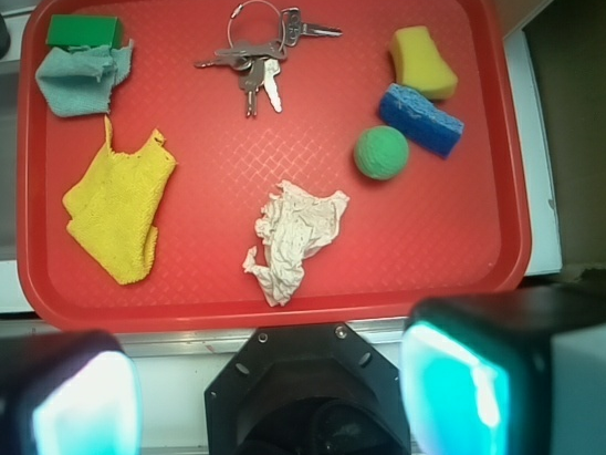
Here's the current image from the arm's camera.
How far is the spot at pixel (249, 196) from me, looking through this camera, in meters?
0.295 meters
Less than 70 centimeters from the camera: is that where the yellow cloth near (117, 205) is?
yep
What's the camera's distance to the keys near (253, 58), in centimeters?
30.1 centimeters
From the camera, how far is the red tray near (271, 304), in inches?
10.9 inches
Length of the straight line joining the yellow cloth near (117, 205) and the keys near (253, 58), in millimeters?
165 millimeters
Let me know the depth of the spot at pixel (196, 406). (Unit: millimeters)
281 millimeters
